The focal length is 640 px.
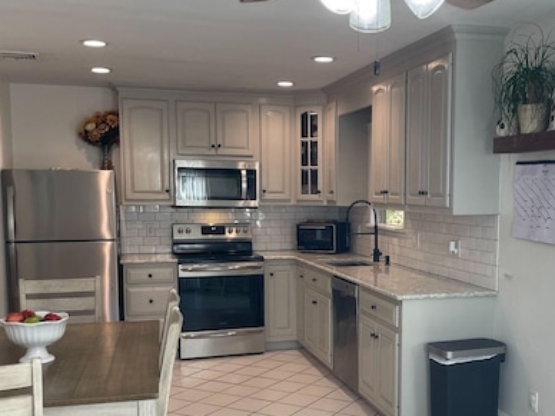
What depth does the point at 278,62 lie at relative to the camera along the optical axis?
4.69m

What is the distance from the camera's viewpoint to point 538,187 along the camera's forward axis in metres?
3.34

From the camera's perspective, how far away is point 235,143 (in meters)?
6.00

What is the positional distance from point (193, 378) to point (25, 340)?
2.53m

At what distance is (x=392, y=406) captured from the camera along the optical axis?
371cm

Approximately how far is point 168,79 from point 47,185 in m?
1.26

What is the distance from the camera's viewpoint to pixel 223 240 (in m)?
6.12

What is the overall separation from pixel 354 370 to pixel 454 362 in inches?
44.4

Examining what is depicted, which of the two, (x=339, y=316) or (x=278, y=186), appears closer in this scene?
(x=339, y=316)

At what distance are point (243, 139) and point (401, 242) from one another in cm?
183

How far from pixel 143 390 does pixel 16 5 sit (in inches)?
82.6

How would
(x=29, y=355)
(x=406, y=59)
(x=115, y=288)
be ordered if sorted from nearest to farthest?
(x=29, y=355) → (x=406, y=59) → (x=115, y=288)

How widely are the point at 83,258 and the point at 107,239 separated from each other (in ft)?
0.77

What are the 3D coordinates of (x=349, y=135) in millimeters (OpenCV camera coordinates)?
(649, -647, 5766)

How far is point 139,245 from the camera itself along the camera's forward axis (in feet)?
19.9

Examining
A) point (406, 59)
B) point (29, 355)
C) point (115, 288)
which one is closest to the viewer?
point (29, 355)

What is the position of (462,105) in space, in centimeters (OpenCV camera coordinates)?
(107, -59, 368)

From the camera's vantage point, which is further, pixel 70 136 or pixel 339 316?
pixel 70 136

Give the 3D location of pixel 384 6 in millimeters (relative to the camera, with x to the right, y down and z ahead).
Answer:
(305, -571, 1855)

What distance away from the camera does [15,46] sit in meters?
4.33

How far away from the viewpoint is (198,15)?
348 centimetres

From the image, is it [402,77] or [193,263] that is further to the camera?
[193,263]

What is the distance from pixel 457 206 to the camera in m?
3.69
